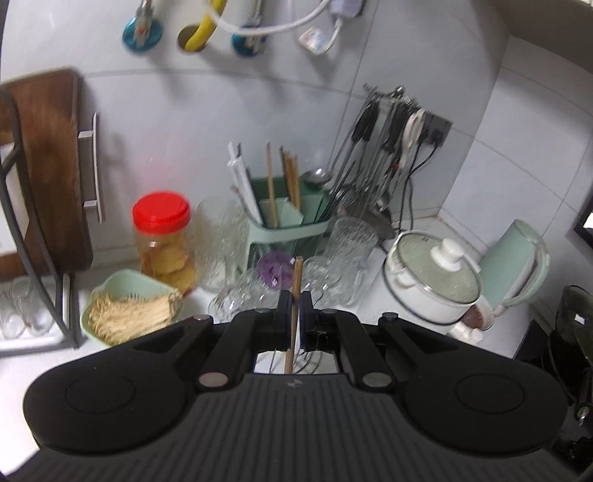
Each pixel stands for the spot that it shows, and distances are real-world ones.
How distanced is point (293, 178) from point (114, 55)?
332 mm

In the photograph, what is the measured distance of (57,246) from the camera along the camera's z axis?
0.957 ft

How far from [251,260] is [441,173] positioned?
714 mm

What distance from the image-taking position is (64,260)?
30.5 cm

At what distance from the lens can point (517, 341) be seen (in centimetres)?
53.0

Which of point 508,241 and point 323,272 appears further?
point 508,241

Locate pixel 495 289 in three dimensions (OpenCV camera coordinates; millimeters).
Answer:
(513, 145, 568)

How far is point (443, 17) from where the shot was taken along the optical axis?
1.433 feet

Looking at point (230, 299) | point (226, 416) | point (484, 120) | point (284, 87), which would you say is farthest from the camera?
point (484, 120)

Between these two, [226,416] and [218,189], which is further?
[218,189]

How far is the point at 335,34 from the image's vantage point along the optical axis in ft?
1.19

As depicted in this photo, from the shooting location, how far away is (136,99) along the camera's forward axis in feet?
1.02

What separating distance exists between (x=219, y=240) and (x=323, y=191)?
0.764 feet

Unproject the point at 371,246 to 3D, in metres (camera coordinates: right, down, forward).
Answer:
(0.124, 0.021, 0.443)

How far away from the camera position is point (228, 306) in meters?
0.36

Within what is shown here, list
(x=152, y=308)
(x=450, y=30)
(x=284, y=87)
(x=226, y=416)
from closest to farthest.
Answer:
(x=226, y=416)
(x=152, y=308)
(x=284, y=87)
(x=450, y=30)

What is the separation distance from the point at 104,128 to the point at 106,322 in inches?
11.00

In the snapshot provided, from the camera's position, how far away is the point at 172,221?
36.5cm

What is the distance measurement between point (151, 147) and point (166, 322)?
258mm

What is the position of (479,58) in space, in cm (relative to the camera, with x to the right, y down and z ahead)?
(55.6, -52.8, 57.4)

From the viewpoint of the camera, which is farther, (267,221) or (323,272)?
(267,221)

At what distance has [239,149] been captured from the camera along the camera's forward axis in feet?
1.28

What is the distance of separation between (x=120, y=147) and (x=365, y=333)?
416mm
